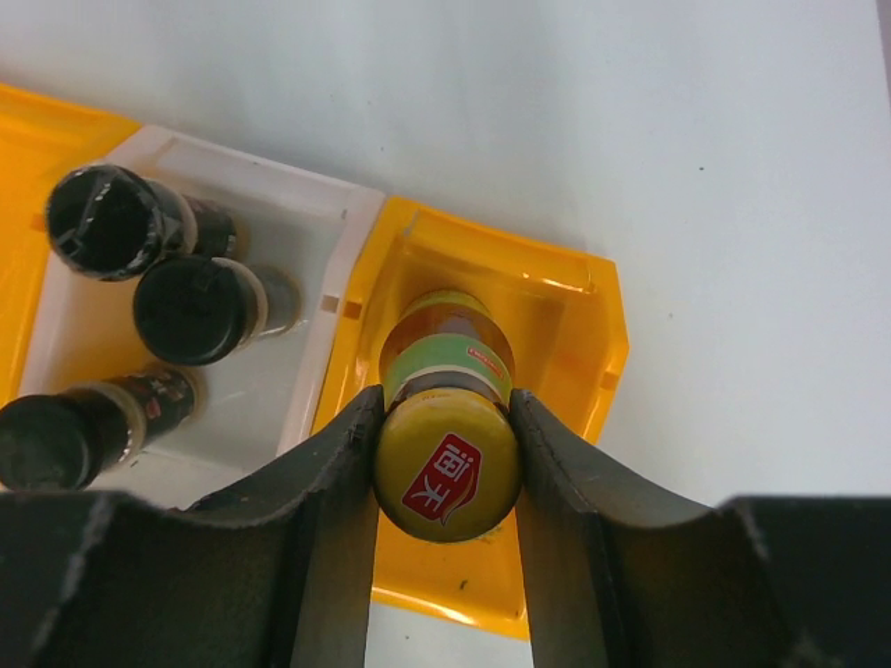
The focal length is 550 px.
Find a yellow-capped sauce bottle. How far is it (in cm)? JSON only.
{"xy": [447, 459], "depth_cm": 11.4}
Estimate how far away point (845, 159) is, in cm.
30.5
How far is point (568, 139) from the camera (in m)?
0.297
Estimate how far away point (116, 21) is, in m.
0.282
